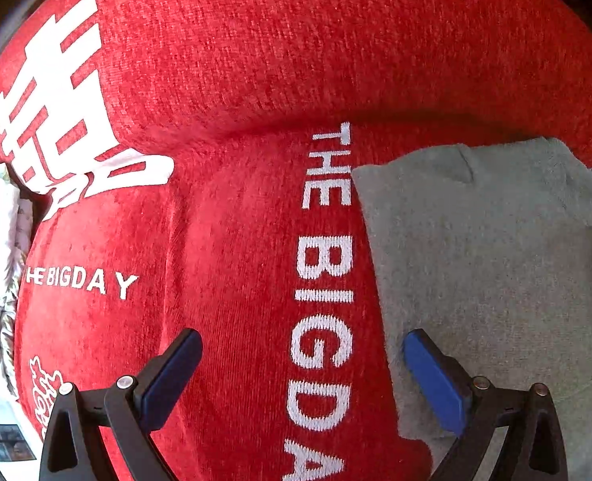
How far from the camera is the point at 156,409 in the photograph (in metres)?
0.06

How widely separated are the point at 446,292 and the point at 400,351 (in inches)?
1.61

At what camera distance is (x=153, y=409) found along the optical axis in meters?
0.06

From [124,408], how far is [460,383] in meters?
0.11

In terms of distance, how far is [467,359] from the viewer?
0.302 ft

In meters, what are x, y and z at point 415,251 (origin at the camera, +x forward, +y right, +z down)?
(0.128, 0.069, 0.005)

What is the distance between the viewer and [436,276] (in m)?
0.12

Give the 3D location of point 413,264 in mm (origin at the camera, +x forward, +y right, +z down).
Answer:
(126, 66, 13)

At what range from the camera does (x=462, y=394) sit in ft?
0.18

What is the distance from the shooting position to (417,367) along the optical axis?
90 mm

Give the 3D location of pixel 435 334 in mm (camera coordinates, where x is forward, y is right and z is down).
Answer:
(105, 72, 48)

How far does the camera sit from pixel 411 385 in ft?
0.32

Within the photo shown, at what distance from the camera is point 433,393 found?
2.81 inches

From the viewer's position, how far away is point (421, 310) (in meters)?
0.11
